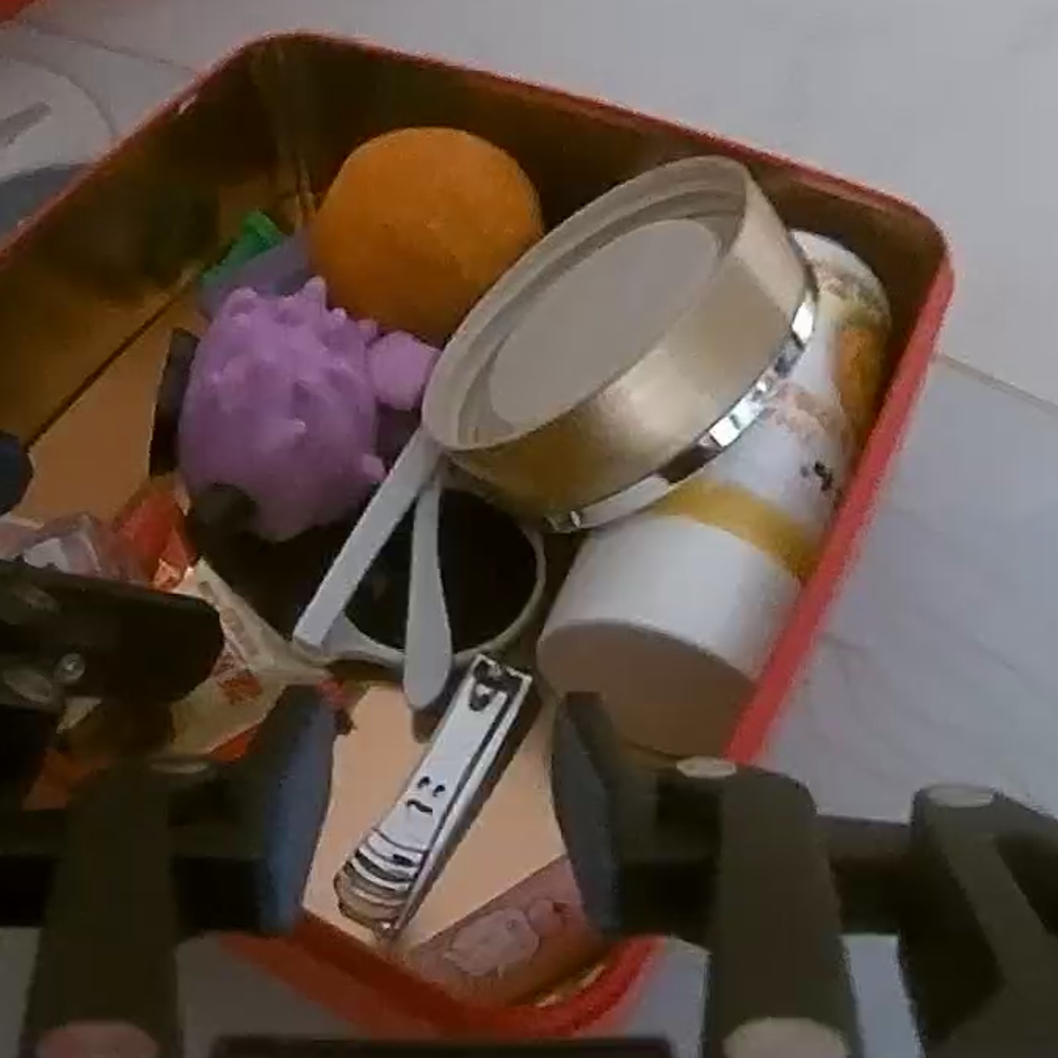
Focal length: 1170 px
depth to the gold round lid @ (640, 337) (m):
0.195
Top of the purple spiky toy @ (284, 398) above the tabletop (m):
0.053
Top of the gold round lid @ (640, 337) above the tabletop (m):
0.087
